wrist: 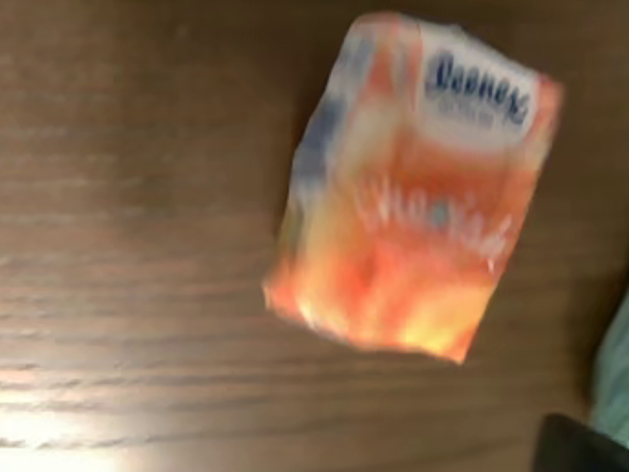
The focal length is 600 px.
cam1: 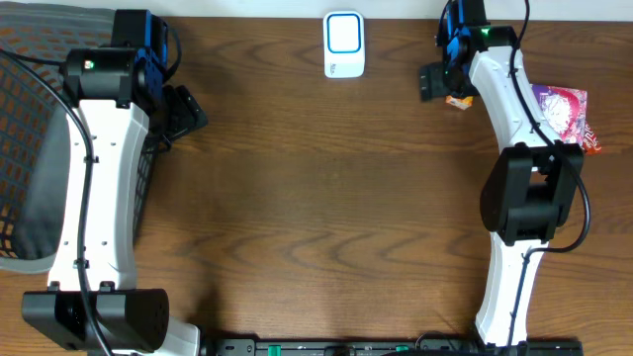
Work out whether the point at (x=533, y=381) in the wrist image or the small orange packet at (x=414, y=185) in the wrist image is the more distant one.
Of the point at (x=533, y=381) in the wrist image and the small orange packet at (x=414, y=185) in the wrist image, the one sitting further away is the point at (x=533, y=381) in the wrist image.
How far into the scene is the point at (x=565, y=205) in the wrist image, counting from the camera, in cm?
From the look of it, the point at (x=565, y=205) in the wrist image is 19.5 centimeters from the camera.
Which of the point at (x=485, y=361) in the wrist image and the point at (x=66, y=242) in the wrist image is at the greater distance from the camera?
Between the point at (x=485, y=361) in the wrist image and the point at (x=66, y=242) in the wrist image, the greater distance from the camera belongs to the point at (x=485, y=361) in the wrist image.
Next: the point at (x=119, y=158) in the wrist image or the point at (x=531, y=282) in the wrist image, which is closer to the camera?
For the point at (x=119, y=158) in the wrist image versus the point at (x=531, y=282) in the wrist image, closer to the camera is the point at (x=119, y=158) in the wrist image.
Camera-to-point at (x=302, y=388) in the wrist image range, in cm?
The point at (x=302, y=388) in the wrist image lies at roughly 18.1 centimeters from the camera.
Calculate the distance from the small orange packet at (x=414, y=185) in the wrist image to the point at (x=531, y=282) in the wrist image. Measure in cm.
The small orange packet at (x=414, y=185) in the wrist image and the point at (x=531, y=282) in the wrist image sit about 7.4 centimeters from each other.
